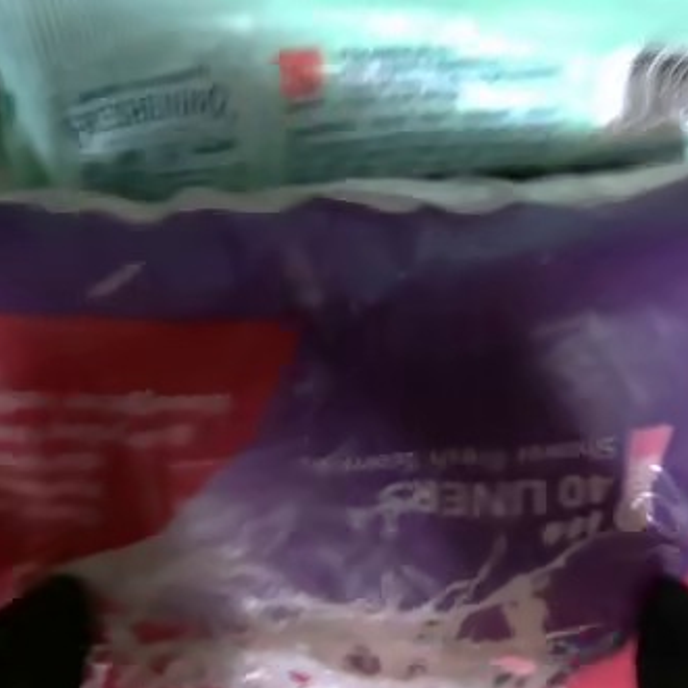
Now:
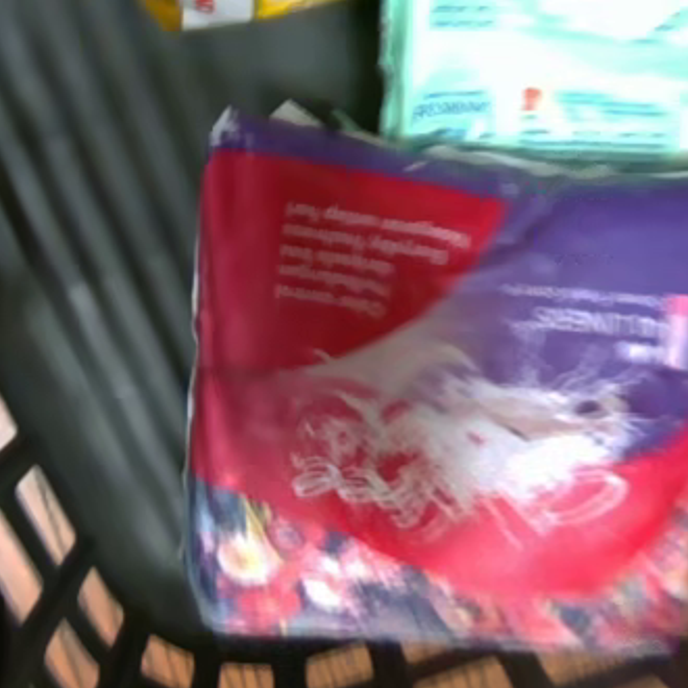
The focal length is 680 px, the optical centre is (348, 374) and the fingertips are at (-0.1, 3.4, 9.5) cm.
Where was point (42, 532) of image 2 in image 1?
out of view
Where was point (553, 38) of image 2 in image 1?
out of view
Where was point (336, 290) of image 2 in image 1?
[7, 507]
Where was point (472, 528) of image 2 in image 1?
out of view
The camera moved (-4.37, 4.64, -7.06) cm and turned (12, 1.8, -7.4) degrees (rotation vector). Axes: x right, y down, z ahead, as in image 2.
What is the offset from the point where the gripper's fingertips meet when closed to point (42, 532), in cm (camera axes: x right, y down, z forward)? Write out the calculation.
Match in image 1: out of view, so can't triangulate
Depth by eye ≈ 17.8 cm
Right of the camera = (x - centre x) × depth / focal length = (42 - 348) × 17.8 / 680 = -8.0 cm
Down from the camera = (y - centre y) × depth / focal length = (532 - 374) × 17.8 / 680 = 4.1 cm
From the fingertips = (right, down, depth) - fingertips = (-8.0, 4.1, 17.8) - (-0.1, 3.4, 9.5) = (-7.9, 0.7, 8.3) cm
Between the fingers? no
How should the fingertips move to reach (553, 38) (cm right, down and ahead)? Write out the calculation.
Match in image 1: out of view, so can't triangulate
Depth by eye ≈ 15.2 cm
Right of the camera = (x - centre x) × depth / focal length = (553 - 348) × 15.2 / 680 = 4.6 cm
Down from the camera = (y - centre y) × depth / focal length = (38 - 374) × 15.2 / 680 = -7.5 cm
From the fingertips = (right, down, depth) - fingertips = (4.6, -7.5, 15.2) - (-0.1, 3.4, 9.5) = (4.7, -10.9, 5.7) cm
Between the fingers? no
